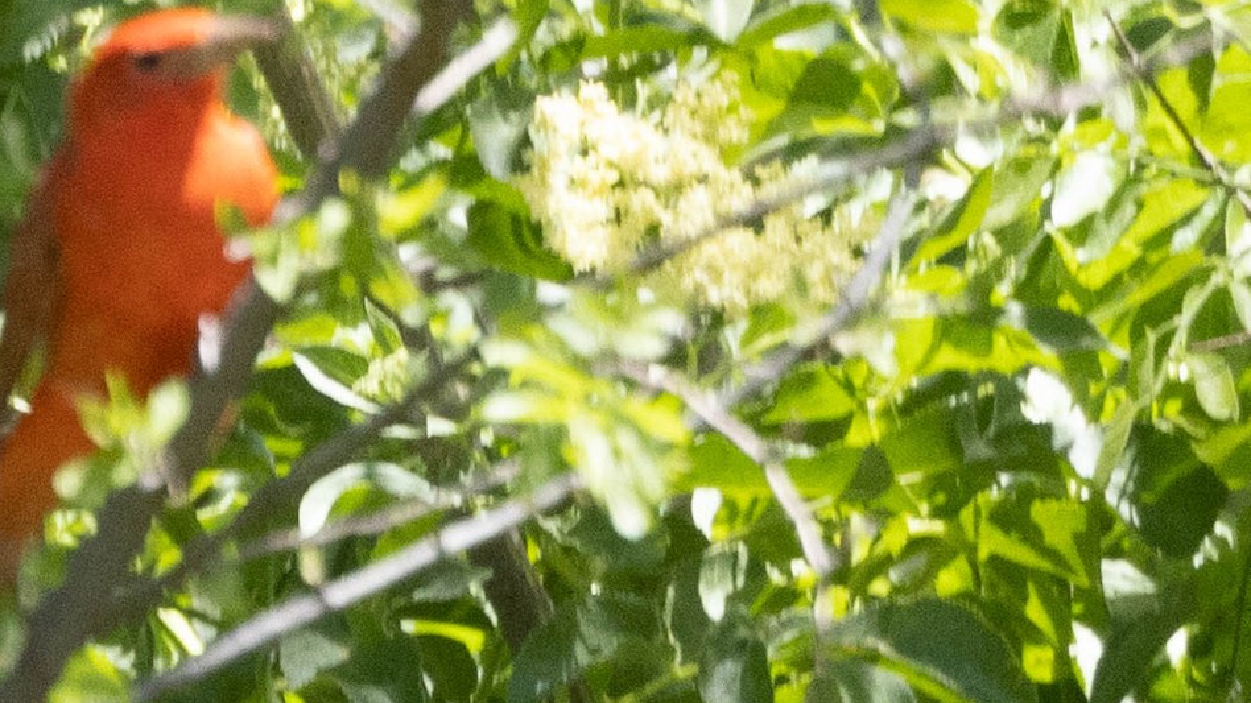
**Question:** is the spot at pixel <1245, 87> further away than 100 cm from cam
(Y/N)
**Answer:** N

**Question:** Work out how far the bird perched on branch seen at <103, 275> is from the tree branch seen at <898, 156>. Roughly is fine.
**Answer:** Roughly 30 cm

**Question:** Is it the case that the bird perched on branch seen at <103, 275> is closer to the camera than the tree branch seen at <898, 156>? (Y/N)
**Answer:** N

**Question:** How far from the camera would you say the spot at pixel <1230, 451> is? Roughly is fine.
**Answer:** Roughly 81 cm

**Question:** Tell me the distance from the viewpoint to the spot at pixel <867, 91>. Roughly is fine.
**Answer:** Roughly 84 cm

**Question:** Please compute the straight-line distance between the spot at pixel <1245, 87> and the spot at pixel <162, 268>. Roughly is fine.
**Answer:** Roughly 32 cm

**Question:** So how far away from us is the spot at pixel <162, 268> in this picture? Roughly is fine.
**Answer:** Roughly 91 cm

